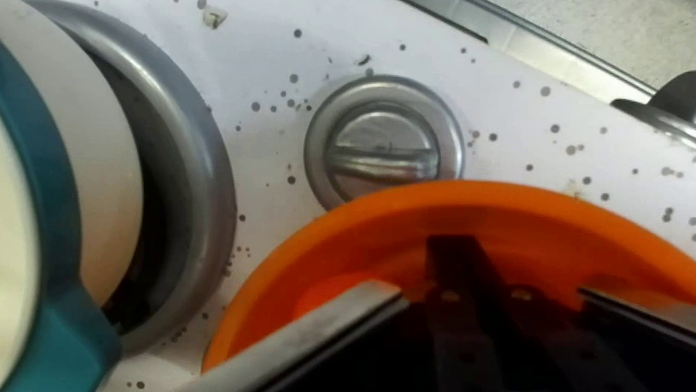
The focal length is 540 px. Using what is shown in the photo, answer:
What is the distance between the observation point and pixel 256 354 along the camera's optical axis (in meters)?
0.103

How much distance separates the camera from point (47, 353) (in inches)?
5.18

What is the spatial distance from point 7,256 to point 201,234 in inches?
2.48

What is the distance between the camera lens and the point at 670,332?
10.7 cm

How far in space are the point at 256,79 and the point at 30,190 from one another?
0.085 metres

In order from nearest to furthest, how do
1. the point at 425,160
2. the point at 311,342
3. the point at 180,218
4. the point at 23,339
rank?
the point at 311,342 < the point at 23,339 < the point at 425,160 < the point at 180,218

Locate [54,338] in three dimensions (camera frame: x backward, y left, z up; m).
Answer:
(-0.130, 0.070, -0.034)

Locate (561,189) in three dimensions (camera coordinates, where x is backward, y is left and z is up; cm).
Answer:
(-17.9, -7.2, 0.2)

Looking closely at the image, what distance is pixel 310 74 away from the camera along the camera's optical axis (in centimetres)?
18.4

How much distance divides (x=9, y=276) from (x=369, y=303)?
0.445 ft

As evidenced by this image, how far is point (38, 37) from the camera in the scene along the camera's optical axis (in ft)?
0.495

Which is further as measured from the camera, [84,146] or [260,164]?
[260,164]

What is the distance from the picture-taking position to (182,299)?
19.9 centimetres

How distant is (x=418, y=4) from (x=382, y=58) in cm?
13.8

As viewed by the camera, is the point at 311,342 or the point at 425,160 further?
the point at 425,160

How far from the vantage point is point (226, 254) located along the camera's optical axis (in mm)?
201

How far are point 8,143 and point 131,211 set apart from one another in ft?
0.173

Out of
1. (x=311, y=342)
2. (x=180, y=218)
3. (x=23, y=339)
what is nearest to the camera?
(x=311, y=342)

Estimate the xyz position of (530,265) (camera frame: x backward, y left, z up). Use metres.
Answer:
(-0.158, -0.054, -0.021)

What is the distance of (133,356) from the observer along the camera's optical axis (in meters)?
0.220

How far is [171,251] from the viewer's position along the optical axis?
0.195m

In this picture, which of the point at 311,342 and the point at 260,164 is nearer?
the point at 311,342
